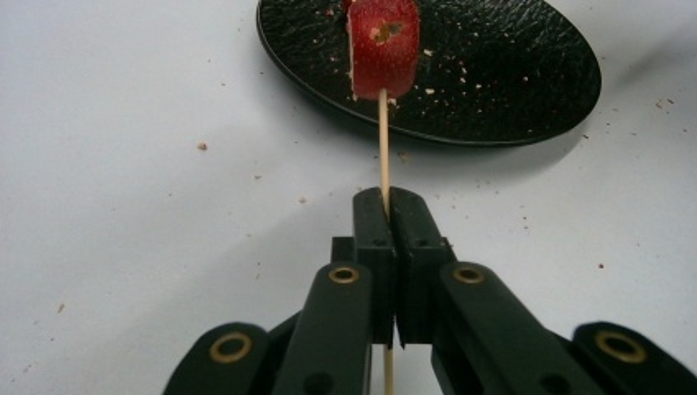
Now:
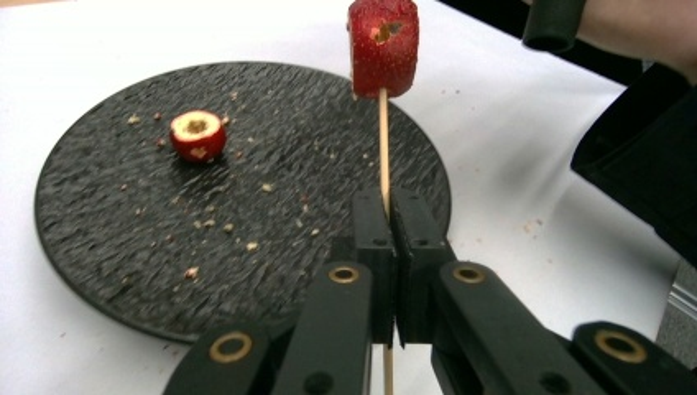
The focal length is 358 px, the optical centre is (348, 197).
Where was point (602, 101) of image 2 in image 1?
out of view
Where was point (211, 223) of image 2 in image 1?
hidden
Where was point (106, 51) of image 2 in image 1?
out of view
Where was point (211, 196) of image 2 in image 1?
hidden
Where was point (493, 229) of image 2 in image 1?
[627, 103]
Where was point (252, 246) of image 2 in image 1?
[430, 91]
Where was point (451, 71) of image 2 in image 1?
out of view
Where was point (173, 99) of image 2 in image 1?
out of view
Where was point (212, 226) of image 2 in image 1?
hidden
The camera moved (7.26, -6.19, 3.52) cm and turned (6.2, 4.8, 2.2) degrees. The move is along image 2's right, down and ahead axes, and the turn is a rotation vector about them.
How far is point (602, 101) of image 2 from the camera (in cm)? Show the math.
In image 1: out of view, so can't triangulate
Estimated depth ≈ 36.1 cm
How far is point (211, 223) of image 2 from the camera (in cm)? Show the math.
In image 1: hidden, so can't triangulate
Estimated depth ≈ 17.6 cm
